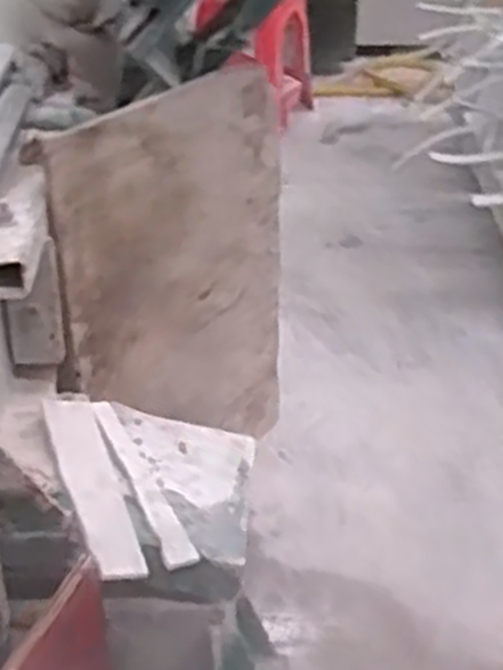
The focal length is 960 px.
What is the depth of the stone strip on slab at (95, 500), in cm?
123.9
